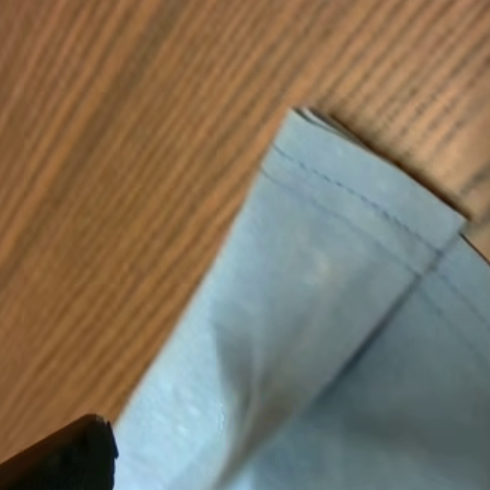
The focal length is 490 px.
the fabric located at column 353, row 364 from gripper fingertips: 28 mm.
